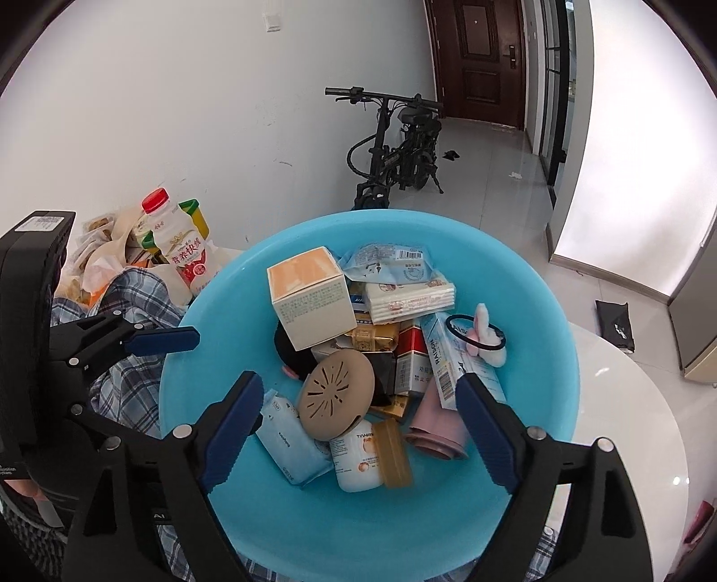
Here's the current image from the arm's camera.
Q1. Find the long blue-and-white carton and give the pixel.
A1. (457,358)

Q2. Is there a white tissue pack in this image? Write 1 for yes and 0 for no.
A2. 1

